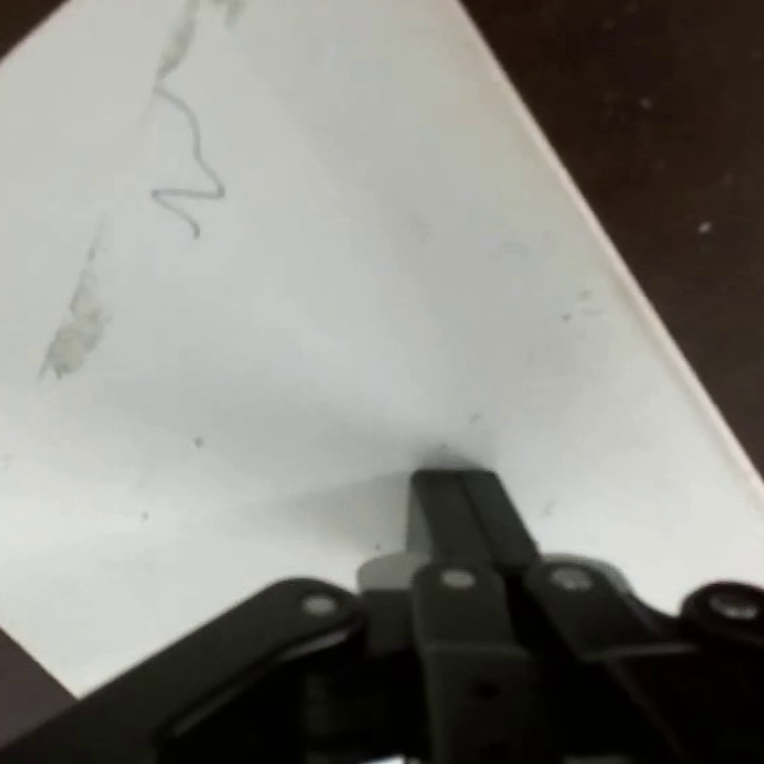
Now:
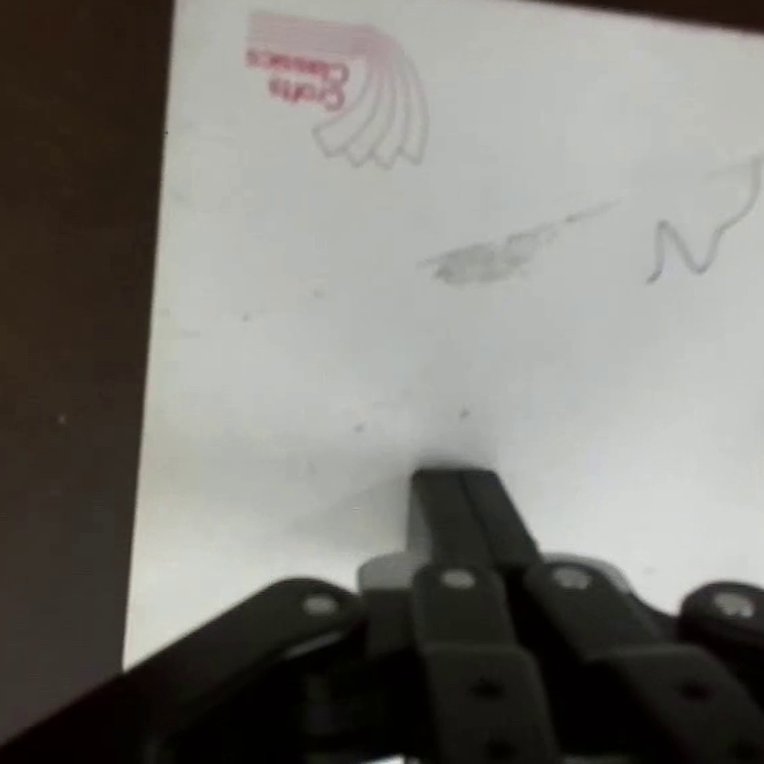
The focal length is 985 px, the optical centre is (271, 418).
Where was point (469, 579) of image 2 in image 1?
on the gripper
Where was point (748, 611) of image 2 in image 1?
on the gripper
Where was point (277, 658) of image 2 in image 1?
on the gripper
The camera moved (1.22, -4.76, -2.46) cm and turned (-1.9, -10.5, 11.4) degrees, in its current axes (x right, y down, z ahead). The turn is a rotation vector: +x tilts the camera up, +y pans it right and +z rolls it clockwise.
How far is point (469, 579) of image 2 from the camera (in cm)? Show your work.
Match in image 1: it moves with the camera, so can't triangulate
Depth ≈ 12.7 cm
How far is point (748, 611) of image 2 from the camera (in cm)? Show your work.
Match in image 1: it moves with the camera, so can't triangulate
Depth ≈ 11.8 cm
